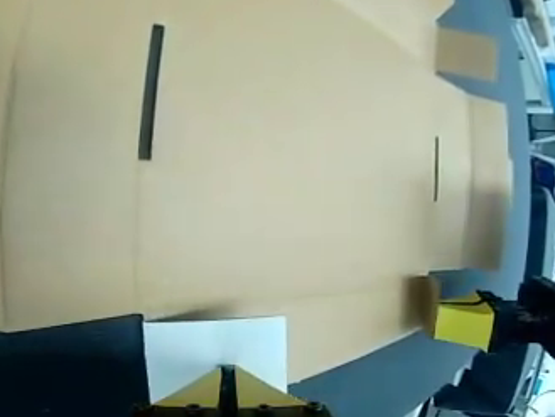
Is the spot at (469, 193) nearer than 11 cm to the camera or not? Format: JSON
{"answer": false}

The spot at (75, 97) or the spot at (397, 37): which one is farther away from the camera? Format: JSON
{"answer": "spot at (397, 37)"}

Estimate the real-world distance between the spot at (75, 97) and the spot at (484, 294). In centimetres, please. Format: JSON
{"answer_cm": 25.2}

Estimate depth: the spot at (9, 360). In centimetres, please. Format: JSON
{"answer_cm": 7.0}

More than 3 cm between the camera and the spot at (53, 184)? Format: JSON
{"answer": true}

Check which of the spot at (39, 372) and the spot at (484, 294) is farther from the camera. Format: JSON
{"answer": "spot at (484, 294)"}

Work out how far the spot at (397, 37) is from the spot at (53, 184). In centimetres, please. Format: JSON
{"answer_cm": 20.2}

